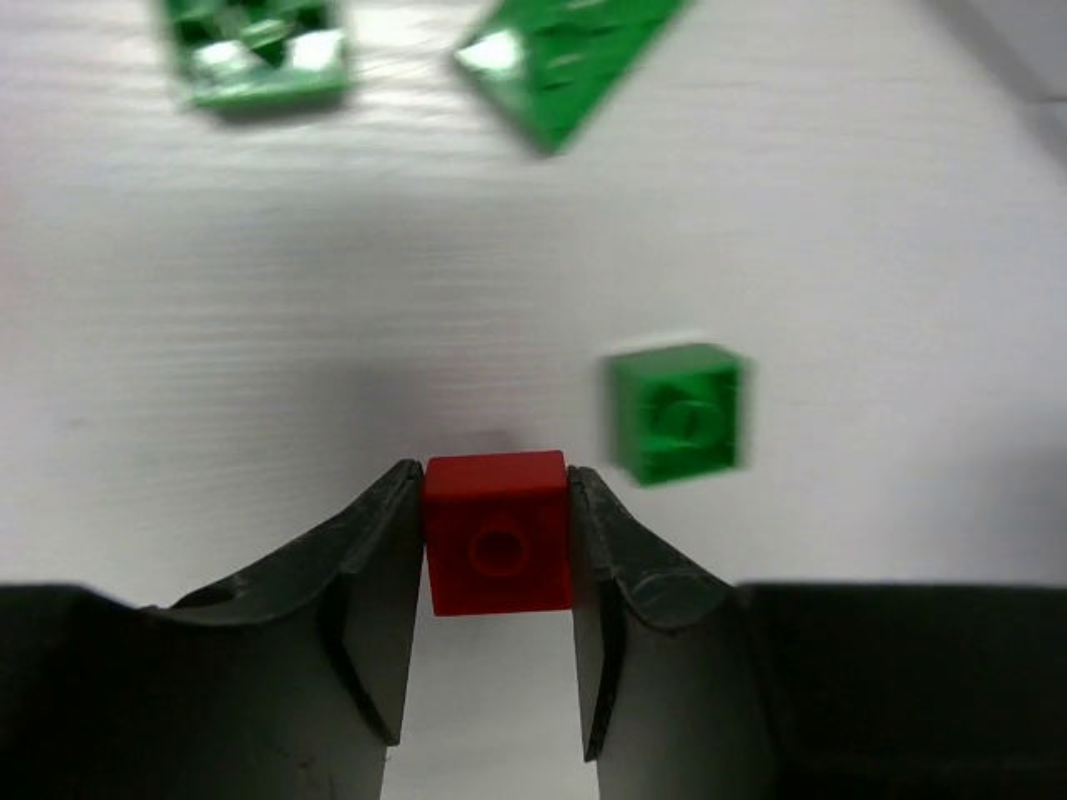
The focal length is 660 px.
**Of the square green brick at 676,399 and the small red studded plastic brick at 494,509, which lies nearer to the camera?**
the small red studded plastic brick

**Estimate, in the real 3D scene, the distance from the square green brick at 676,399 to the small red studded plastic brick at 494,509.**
62mm

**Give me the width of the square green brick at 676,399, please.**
35mm

